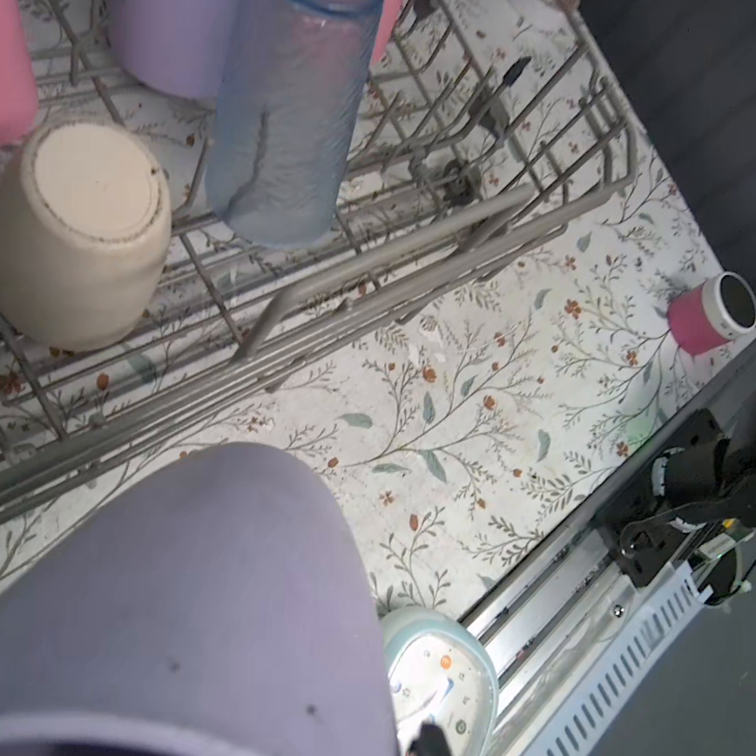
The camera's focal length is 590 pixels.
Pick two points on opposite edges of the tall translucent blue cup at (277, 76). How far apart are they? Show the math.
Real span ~ 6.8 cm
Edges: (225, 66), (361, 92)
Span in the image = sqrt((361 - 225)**2 + (92 - 66)**2) = 138 px
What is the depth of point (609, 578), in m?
0.486
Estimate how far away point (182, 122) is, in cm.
41.4
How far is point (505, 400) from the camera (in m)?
0.484
